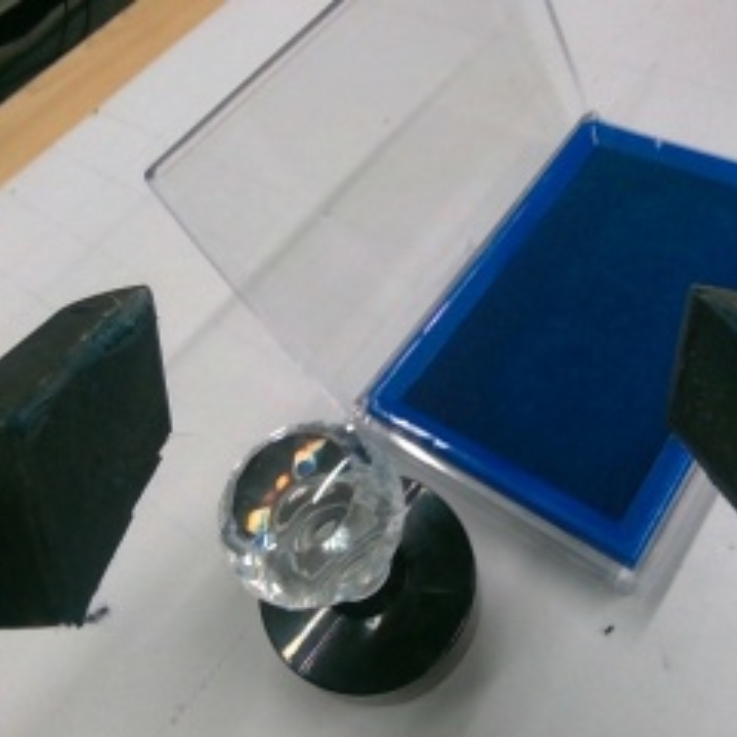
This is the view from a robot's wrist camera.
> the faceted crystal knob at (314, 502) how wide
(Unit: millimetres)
32 mm.
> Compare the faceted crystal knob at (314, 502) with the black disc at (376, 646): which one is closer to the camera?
The faceted crystal knob.
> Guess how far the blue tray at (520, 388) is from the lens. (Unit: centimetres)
18.4 cm.
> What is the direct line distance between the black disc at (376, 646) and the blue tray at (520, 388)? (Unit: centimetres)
7.8 cm.
